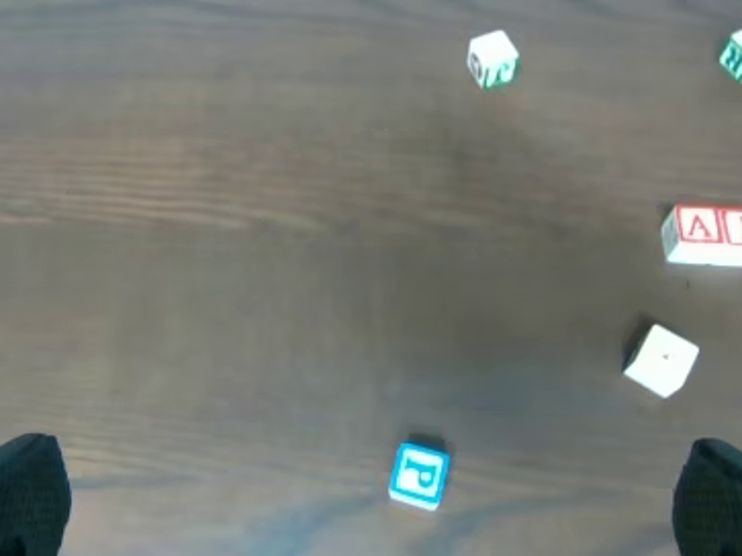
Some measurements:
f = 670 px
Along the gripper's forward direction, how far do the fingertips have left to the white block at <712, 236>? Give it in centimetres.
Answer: Roughly 33 cm.
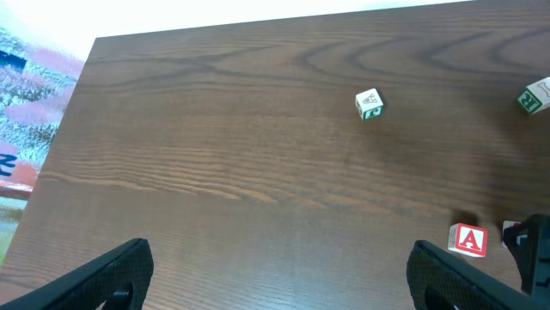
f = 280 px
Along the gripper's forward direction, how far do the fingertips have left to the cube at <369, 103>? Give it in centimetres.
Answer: Roughly 32 cm.
